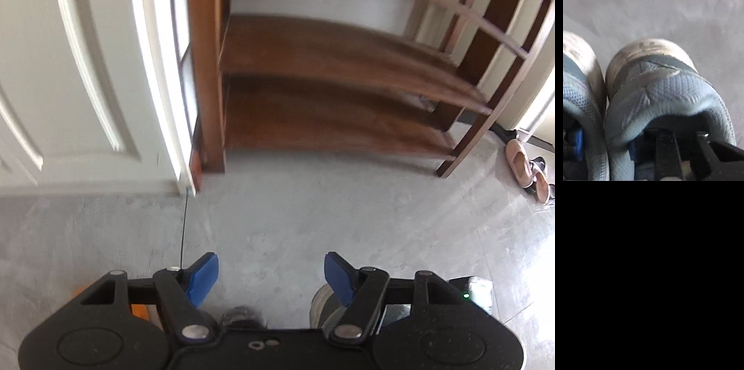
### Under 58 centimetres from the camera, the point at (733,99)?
yes

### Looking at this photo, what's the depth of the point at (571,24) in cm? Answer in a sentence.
As far as I can tell, the point at (571,24) is 31.3 centimetres from the camera.

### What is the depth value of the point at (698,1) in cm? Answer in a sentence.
In camera coordinates, the point at (698,1) has a depth of 28.5 centimetres.

